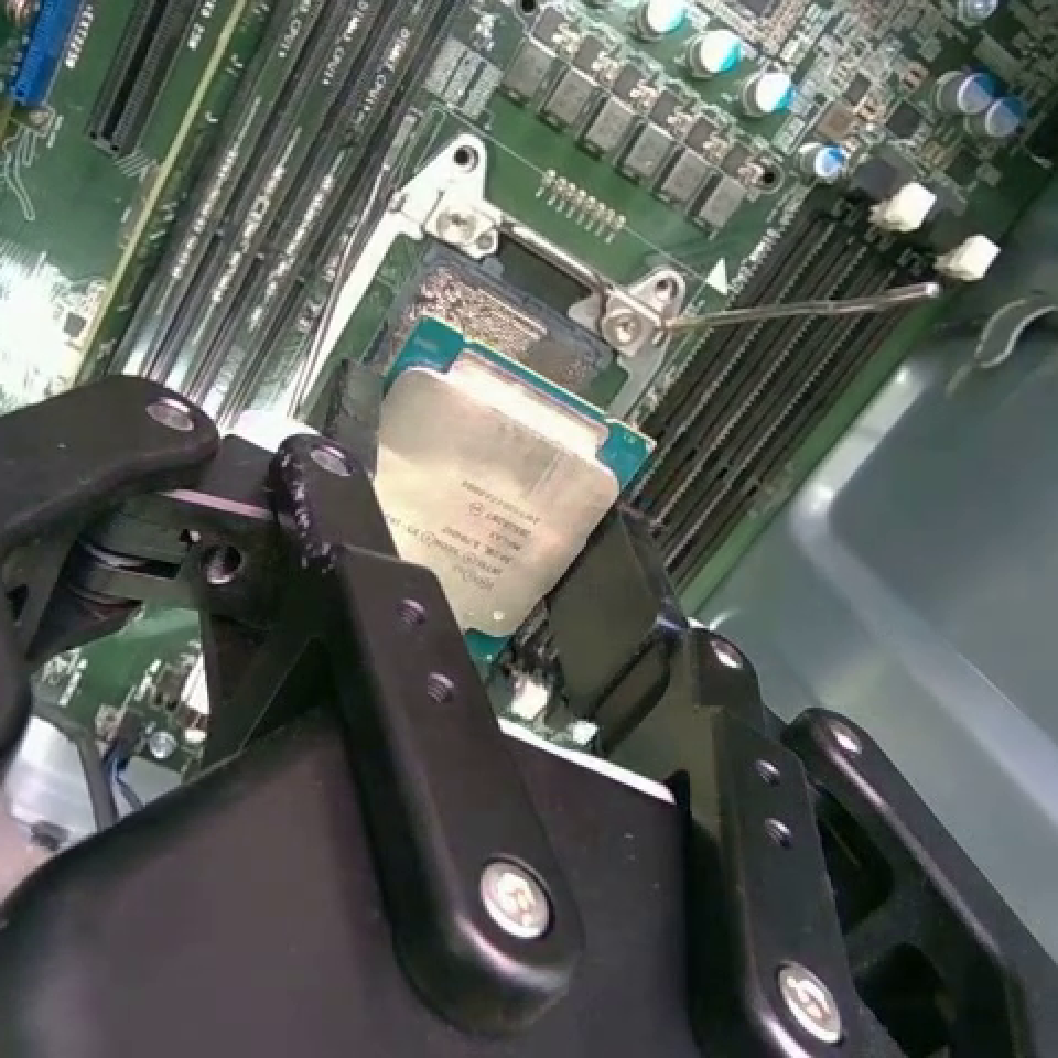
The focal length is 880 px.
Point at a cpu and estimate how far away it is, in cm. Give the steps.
Location: (494, 490)
Edges: (382, 410), (577, 554)
Span in the image = √((577 − 382)² + (554 − 410)²) = 242 px
Actual span ≈ 4.2 cm
Depth = focal length × actual span / span in the image = 880 × 4.2 / 242 = 15.3 cm
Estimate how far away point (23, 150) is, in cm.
19.0
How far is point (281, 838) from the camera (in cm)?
6.4
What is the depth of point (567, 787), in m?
0.085
